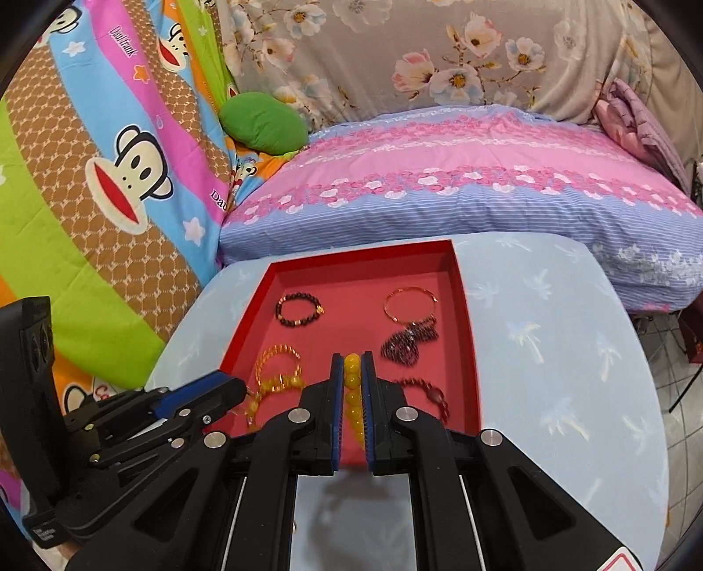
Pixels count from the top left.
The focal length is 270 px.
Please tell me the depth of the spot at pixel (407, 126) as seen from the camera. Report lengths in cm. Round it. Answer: 79 cm
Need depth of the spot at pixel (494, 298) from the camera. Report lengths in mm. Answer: 276 mm
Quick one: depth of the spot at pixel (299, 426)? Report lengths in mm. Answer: 72 mm
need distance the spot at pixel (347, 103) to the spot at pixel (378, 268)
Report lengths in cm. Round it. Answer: 97 cm
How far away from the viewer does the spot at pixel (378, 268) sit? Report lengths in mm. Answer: 339 mm
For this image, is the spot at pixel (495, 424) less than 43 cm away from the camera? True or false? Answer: true
